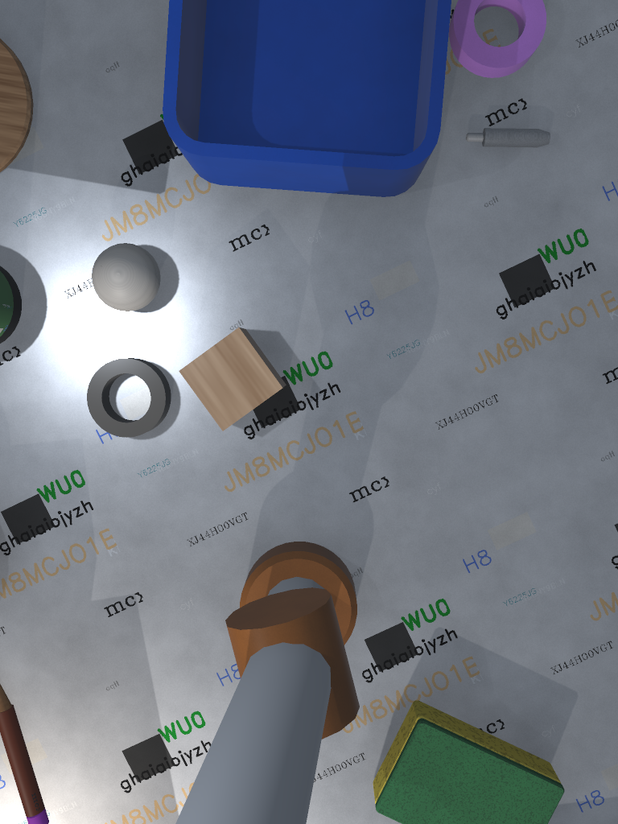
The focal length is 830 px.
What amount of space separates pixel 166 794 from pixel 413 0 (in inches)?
21.83

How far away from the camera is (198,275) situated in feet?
1.809

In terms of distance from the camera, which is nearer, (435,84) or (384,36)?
(435,84)

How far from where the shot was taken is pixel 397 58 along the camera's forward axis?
536 millimetres

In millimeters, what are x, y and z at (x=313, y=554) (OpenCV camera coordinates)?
(3, 90, 532)

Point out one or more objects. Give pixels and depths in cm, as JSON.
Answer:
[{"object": "ball", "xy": [125, 277], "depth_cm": 51.0}]

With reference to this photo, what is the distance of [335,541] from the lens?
0.563 meters

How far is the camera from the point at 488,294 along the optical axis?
54.9 cm

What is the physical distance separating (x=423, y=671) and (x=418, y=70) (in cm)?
39.7

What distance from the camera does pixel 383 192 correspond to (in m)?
0.530

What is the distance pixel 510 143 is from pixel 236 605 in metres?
0.353

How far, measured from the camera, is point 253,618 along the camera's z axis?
1.418 ft

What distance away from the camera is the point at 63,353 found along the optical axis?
1.827 ft

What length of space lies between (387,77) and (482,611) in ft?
1.171

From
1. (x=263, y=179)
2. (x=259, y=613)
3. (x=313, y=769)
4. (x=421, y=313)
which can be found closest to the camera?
(x=313, y=769)

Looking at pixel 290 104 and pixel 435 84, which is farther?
pixel 290 104

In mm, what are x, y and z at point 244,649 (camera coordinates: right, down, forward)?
(-33, 120, 420)

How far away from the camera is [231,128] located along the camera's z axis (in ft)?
1.775
